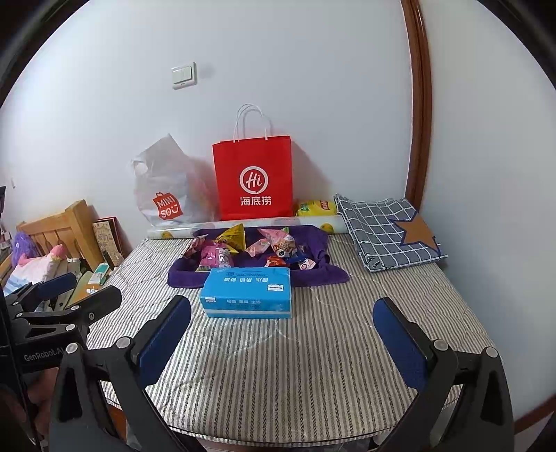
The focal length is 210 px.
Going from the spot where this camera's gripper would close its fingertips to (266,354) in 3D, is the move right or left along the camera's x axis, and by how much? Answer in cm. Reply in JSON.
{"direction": "left", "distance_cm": 2.7}

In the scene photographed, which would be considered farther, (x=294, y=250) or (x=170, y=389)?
(x=294, y=250)

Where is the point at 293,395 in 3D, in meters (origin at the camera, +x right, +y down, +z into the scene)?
(0.015, 0.217, 0.235)

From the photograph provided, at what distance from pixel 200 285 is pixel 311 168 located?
1.651 ft

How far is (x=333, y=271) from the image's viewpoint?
0.436 meters

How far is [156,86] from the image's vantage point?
19.77 inches

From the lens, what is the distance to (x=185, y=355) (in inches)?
11.22

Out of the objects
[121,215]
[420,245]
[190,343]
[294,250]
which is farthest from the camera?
[121,215]

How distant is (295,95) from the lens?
1.827 feet

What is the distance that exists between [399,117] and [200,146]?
0.693 metres

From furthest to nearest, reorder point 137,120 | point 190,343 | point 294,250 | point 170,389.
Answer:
point 137,120
point 294,250
point 190,343
point 170,389

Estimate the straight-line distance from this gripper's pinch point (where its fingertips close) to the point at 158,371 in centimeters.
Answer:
8.5

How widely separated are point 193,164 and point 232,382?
0.665m

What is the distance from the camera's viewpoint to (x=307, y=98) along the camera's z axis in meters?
0.563

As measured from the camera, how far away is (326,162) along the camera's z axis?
678 millimetres

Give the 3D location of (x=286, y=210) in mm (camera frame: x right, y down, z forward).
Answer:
(10, -81, 643)

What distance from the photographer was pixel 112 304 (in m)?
0.116

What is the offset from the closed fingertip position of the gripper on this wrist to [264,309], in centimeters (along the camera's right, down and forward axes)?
(-3.2, 8.4, 21.5)

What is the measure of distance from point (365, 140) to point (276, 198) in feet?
1.186

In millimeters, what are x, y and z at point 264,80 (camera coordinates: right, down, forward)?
(-57, -480, 527)

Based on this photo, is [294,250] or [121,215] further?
[121,215]

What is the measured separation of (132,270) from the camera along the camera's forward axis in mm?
485

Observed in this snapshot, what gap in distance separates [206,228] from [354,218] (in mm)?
421

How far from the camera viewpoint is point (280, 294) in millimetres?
340

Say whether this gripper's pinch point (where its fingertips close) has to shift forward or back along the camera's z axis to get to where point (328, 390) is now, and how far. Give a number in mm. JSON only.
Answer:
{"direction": "forward", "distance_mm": 109}

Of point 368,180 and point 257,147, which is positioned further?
point 368,180

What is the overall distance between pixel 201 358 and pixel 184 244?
1.282 feet
